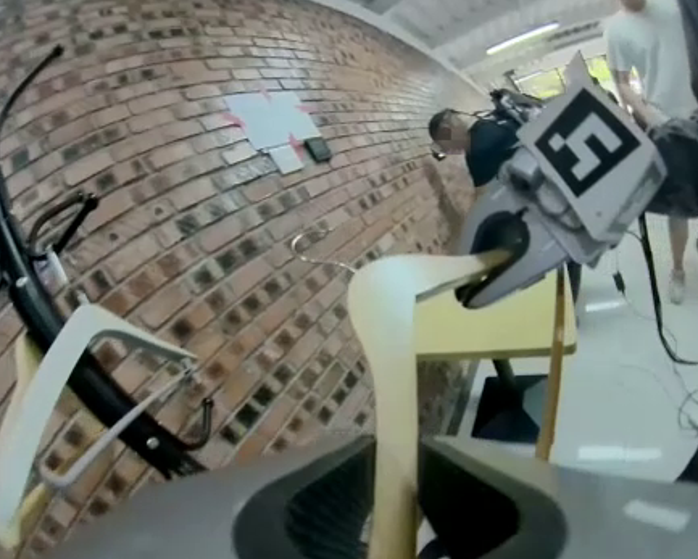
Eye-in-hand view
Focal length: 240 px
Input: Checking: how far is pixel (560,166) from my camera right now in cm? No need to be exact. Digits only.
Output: 12
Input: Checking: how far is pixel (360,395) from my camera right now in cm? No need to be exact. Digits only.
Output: 72
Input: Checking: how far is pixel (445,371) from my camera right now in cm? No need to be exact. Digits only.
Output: 107
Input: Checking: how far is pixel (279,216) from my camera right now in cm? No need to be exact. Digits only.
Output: 69
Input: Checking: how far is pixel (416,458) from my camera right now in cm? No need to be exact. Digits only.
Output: 10
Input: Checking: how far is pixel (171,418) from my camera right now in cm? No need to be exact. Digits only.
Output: 40
